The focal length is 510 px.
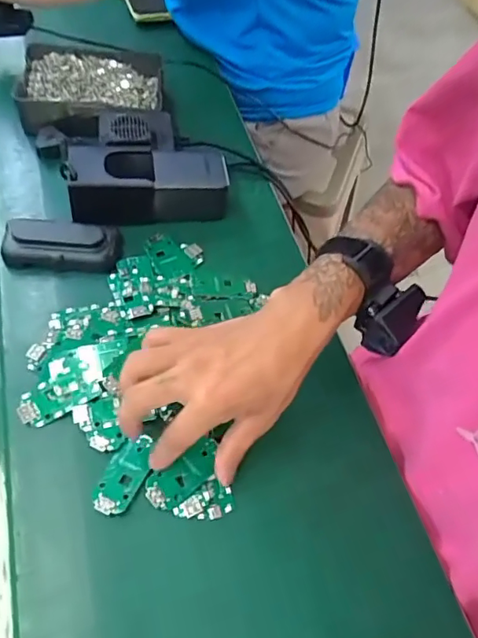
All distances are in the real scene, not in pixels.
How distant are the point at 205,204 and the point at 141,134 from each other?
0.318 ft

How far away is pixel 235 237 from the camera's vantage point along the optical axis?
0.553m

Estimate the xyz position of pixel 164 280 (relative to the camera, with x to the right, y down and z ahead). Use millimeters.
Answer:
(-70, -36, 483)

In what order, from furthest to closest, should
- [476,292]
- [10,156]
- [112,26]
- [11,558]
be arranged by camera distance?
[112,26] → [10,156] → [11,558] → [476,292]

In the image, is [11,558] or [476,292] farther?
[11,558]

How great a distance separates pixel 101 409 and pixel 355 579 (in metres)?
0.237

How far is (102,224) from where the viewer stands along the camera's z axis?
52.1 centimetres

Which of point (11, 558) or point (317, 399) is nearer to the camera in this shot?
point (11, 558)

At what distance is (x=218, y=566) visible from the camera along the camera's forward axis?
1.308 ft

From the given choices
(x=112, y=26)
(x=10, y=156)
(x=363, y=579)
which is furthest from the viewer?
(x=112, y=26)

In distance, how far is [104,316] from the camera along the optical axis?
453 mm

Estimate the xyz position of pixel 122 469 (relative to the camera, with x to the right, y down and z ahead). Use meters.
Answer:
(-0.089, 0.115, 0.393)

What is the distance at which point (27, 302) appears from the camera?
469 millimetres

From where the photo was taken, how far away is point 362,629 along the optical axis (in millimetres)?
374

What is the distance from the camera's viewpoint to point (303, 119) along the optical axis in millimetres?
795

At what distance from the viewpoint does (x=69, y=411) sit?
412 mm

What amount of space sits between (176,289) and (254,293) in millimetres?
76

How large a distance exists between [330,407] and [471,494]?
0.460 ft

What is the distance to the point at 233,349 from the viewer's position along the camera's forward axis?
35.2cm

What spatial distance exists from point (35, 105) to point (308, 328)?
1.347ft

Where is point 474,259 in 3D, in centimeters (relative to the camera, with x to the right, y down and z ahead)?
(14.1, -3.5, 30.8)

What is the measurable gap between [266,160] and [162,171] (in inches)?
13.11

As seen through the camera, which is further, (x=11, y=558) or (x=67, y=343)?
(x=67, y=343)
